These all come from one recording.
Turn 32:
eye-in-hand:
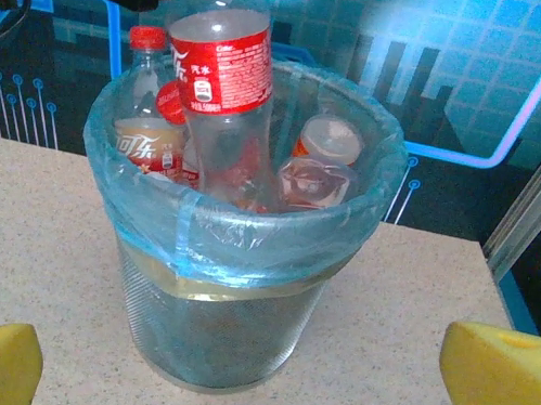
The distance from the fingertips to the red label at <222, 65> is 17.8 cm.
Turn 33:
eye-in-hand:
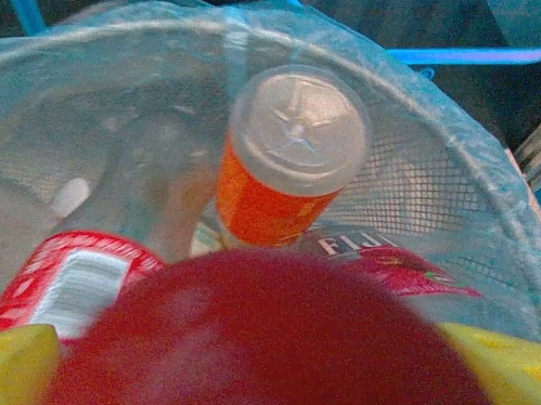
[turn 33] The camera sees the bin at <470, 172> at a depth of 16.0 cm.
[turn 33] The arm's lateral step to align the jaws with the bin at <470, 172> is 8.8 cm to the right.
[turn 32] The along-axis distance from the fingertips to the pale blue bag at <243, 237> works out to 15.5 cm.
